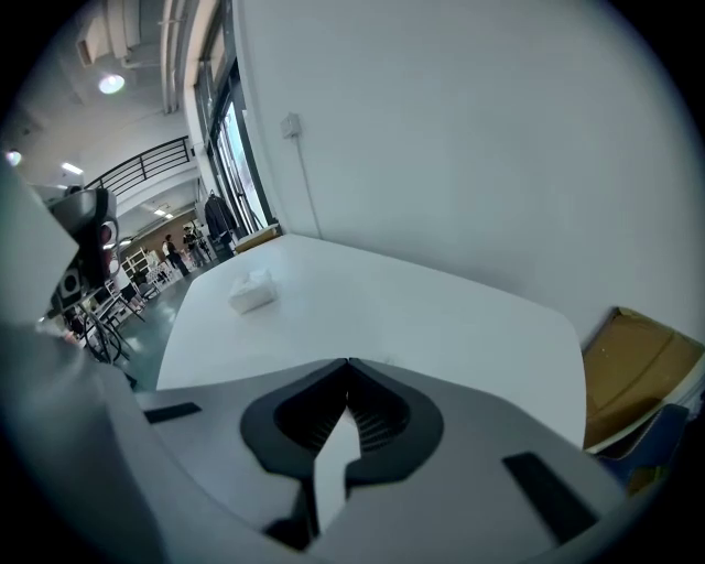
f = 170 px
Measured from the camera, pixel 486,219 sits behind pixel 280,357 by 7.4 cm.
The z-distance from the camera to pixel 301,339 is 24.5 cm.
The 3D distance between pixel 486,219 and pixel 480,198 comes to 4.8 cm.
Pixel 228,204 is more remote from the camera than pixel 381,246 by 212.0 cm.
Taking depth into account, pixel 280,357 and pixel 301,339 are 4.1 cm apart.
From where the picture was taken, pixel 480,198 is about 28.3 cm away.
